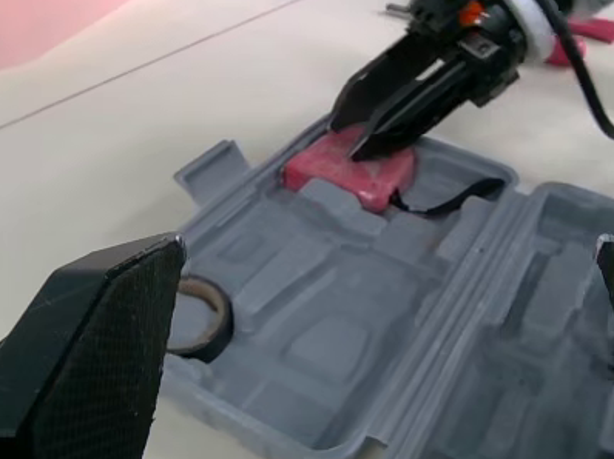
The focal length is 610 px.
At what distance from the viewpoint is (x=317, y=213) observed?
30.1cm

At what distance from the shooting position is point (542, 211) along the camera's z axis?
30.0 centimetres

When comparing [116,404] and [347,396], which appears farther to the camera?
[347,396]

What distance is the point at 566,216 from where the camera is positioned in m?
0.300

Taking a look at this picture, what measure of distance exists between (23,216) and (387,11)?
0.367 m

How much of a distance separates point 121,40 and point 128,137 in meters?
0.152

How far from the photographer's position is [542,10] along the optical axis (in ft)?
0.914

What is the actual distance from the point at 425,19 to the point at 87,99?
0.237m

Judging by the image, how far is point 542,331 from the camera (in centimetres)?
24.6

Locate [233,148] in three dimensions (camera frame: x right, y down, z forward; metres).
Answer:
(-0.037, -0.041, 0.310)

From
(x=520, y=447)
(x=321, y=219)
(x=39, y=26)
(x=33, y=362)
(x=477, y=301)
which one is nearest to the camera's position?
(x=33, y=362)

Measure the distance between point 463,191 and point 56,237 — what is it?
0.206 meters

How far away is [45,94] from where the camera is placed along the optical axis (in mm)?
417

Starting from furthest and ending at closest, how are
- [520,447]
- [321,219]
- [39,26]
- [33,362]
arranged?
[39,26] > [321,219] > [520,447] > [33,362]

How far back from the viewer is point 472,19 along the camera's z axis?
0.941 feet

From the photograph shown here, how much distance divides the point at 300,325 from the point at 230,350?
3.0 cm

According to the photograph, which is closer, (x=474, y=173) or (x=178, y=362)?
(x=178, y=362)

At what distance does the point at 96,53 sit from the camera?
467 mm

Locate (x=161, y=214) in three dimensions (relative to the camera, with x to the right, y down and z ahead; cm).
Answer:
(-7.4, -0.8, 31.3)

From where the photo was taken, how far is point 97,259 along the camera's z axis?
82 mm

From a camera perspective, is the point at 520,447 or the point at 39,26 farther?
the point at 39,26

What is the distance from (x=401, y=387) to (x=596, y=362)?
0.271ft

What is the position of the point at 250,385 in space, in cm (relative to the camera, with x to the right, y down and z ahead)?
(-2.1, 5.8, 22.9)
